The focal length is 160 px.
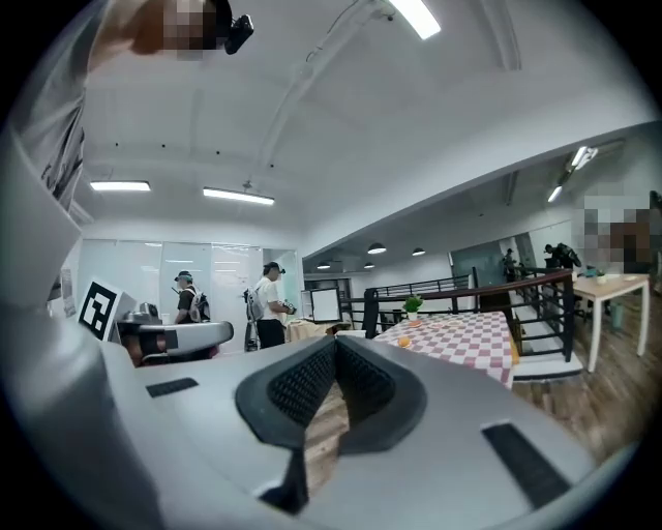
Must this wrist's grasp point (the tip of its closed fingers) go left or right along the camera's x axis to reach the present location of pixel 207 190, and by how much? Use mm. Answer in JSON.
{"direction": "left", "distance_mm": 1972}

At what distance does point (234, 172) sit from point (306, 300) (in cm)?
296.7

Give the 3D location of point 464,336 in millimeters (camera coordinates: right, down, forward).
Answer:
(899, 523, 833)

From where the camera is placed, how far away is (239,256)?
321.6 cm

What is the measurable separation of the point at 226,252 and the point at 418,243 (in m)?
7.409

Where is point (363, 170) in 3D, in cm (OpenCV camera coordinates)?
(50.7, -162.0, 252.3)

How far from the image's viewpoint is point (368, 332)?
1690 millimetres

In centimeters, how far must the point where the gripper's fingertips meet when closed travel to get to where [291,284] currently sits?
409.2

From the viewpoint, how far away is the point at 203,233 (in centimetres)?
281.6

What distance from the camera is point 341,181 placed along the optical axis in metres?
2.995

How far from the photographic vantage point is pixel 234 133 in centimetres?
182.1

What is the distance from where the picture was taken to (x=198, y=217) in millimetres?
2784

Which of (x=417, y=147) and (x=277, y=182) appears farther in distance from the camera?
(x=277, y=182)

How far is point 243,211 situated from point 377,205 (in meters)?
3.117

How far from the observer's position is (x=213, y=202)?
301.5 centimetres

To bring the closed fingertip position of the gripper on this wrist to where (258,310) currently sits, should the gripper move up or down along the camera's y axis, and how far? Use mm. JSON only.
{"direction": "down", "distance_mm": 599}

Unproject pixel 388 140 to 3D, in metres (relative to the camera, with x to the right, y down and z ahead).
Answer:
(0.862, -1.960, 2.081)

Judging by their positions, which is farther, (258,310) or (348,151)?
(348,151)

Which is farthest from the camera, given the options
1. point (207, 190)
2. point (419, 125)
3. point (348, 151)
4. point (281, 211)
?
point (281, 211)

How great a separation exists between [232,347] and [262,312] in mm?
1859

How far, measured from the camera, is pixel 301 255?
415.3 cm

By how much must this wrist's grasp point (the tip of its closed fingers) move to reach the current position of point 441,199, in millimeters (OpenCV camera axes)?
(1350, -841, 1573)

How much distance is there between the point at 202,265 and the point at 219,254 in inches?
17.71

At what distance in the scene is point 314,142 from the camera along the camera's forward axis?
2410mm

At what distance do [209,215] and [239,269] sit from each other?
4.796 feet

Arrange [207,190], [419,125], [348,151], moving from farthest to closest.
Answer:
[348,151] → [207,190] → [419,125]

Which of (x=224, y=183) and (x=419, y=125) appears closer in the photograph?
(x=419, y=125)
